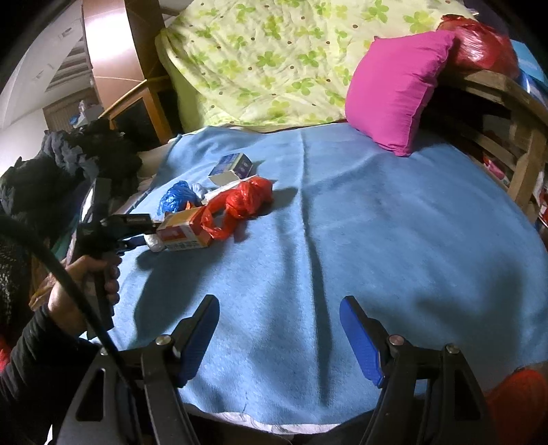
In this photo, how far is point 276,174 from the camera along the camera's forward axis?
411 mm

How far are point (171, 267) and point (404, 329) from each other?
310 mm

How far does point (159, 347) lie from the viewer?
0.220 ft

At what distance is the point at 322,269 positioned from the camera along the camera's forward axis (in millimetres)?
221

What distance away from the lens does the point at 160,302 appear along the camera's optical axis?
244 mm

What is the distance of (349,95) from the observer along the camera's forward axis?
51.3 centimetres

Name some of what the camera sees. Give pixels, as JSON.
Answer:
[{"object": "black quilted sleeve", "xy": [33, 359]}]

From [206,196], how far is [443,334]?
40.1 centimetres

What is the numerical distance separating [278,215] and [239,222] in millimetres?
62

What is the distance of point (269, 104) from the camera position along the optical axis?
2.493 feet

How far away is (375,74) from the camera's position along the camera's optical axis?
365mm

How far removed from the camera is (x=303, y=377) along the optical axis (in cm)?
14.6

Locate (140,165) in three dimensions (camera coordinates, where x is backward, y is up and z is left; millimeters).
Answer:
(-705, 317, 574)

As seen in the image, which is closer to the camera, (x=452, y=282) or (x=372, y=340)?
(x=372, y=340)

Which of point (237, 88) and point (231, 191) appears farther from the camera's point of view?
point (237, 88)

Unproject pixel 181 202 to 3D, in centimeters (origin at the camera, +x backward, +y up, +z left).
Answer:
(-36.4, 7.2, 18.1)

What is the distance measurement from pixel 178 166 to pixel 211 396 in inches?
27.15

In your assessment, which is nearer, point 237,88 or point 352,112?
point 352,112
